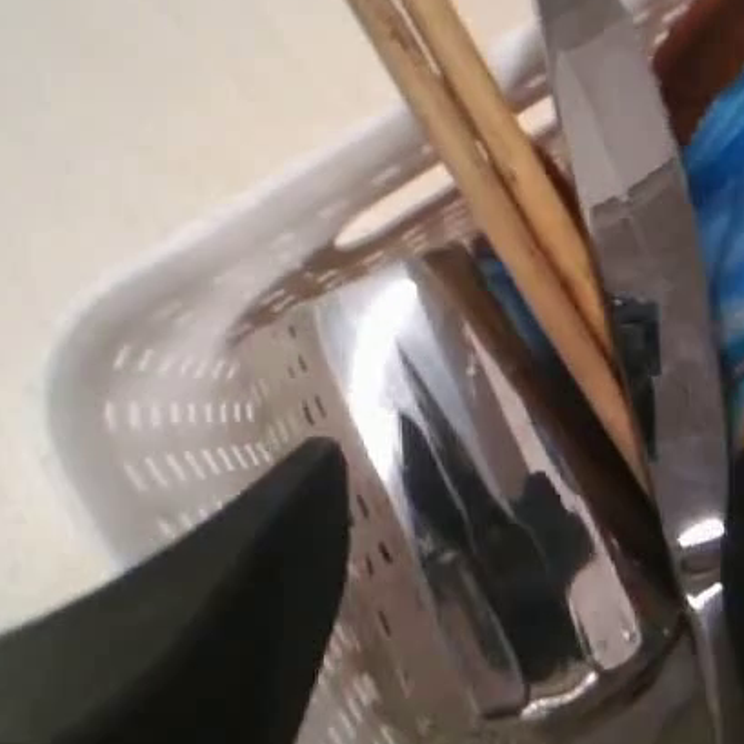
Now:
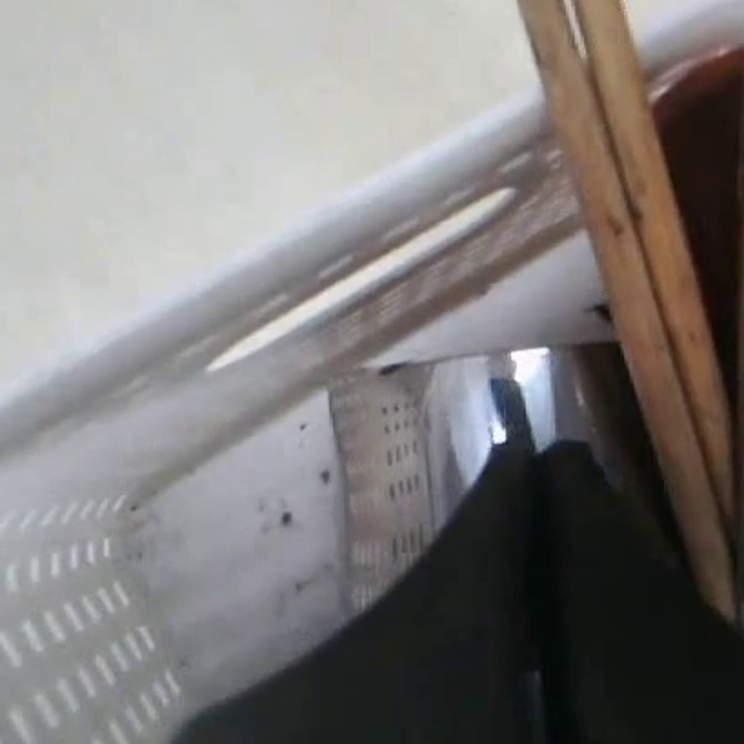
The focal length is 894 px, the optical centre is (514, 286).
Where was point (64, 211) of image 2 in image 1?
[220, 145]
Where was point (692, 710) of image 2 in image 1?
on the gripper
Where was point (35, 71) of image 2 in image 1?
[195, 29]
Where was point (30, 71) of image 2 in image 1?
[191, 29]
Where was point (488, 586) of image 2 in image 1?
on the gripper
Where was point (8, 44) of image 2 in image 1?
[173, 6]
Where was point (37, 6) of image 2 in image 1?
out of view
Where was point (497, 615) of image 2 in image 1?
on the gripper
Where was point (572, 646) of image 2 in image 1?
on the gripper
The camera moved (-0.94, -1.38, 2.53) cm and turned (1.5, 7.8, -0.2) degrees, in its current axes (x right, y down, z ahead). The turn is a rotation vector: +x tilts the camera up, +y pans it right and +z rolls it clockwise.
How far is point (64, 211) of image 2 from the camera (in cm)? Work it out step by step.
In image 1: (220, 145)
Lens distortion: small
Corrected for the turn = (220, 145) rotated by (-1.5, -7.8, 0.2) degrees = (80, 160)
Disparity in y = 160 − 211 = -51 px
Pixels from centre = 160 − 286 = -126 px
Depth = (focal length × move down − pixels from centre × move ahead) / disparity = (894 × (-1.38) − (-126) × 2.53) / (-51) = (-1233.72 − (-318.78)) / (-51) = -914.94 / (-51) = 17.9 cm
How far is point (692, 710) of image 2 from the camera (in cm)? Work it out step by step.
In image 1: it moves with the camera, so can't triangulate
Depth ≈ 6.0 cm
